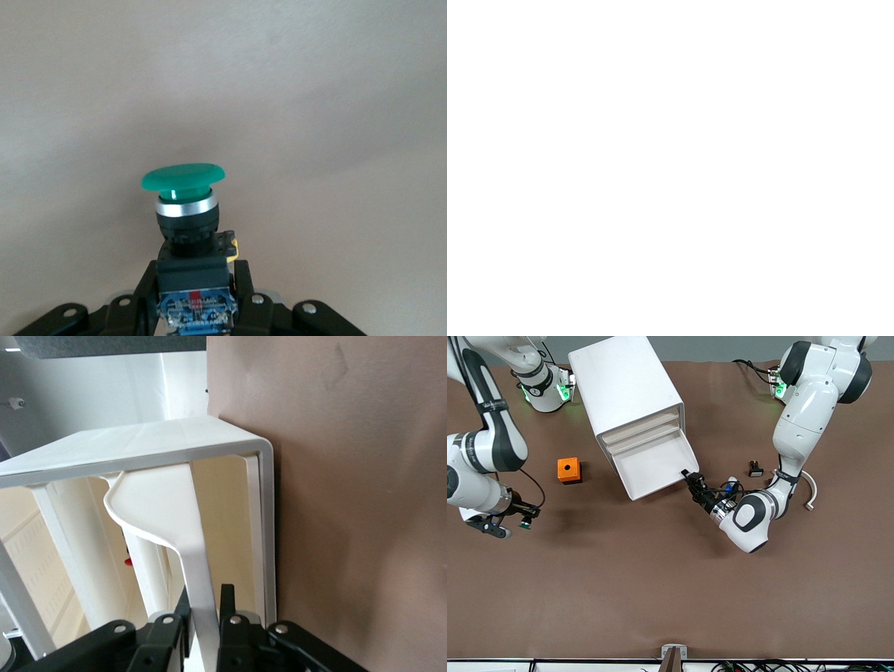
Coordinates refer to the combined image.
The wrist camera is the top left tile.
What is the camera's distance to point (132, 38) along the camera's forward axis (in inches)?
9.75

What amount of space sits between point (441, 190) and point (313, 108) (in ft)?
0.534

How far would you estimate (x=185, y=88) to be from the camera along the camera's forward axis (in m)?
0.261

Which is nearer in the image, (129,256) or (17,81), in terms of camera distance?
(17,81)

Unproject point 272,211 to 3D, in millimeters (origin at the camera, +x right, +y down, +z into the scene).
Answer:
(50, 45, 299)

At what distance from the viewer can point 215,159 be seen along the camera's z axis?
281 millimetres

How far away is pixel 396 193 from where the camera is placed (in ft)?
0.983

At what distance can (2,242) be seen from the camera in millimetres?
295

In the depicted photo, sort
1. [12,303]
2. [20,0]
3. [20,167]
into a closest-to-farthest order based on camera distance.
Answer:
[20,0] < [20,167] < [12,303]

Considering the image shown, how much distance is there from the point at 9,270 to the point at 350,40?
40.7 centimetres

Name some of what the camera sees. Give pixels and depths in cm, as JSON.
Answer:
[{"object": "green cap", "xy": [182, 177], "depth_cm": 13.1}]

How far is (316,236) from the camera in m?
0.309

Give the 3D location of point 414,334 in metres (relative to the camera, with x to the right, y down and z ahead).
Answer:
(0.228, 0.199, 0.353)

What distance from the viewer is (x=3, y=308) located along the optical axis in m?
0.317

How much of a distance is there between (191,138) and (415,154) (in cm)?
21.9

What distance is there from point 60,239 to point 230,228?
0.176 m

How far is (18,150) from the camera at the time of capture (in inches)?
10.62

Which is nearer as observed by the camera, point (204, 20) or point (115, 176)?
point (204, 20)
